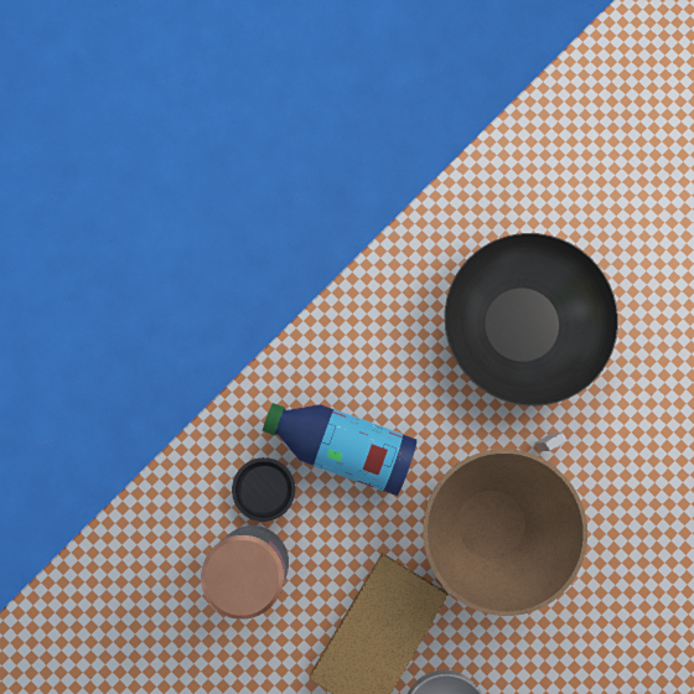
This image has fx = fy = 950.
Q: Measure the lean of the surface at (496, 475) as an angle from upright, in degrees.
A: 35°.
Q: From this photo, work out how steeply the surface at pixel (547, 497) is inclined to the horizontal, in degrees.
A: 60°.
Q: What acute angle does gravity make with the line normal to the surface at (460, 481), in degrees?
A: 60°.
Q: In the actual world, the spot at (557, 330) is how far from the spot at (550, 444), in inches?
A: 5.0 inches.
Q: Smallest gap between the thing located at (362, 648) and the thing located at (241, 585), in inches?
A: 2.7 inches.
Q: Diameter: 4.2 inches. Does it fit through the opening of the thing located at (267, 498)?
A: No.
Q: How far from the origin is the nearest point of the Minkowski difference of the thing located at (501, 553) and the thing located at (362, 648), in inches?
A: 1.0 inches.
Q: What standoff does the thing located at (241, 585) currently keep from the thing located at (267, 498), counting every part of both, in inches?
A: 0.2 inches.
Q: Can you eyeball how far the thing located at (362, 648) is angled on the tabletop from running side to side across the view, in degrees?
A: 59°.
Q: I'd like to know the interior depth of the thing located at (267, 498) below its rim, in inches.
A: 0.4 inches.
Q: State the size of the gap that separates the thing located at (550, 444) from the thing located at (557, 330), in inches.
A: 1.2 inches.
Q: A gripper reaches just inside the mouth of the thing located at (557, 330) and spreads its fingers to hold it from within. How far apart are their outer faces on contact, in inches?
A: 6.6 inches.
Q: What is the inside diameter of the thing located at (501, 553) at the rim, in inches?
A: 5.7 inches.
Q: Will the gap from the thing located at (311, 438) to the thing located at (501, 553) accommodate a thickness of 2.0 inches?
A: No.
